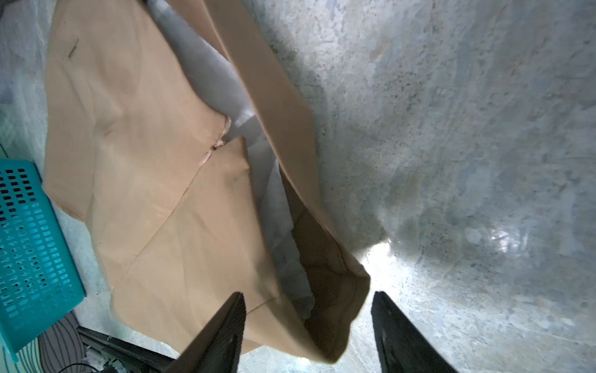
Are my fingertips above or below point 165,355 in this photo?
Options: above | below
above
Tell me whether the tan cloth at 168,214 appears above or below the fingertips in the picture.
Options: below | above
above
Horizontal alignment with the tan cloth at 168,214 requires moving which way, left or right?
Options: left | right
left
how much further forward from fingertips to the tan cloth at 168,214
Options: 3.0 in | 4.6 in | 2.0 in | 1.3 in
3.0 in
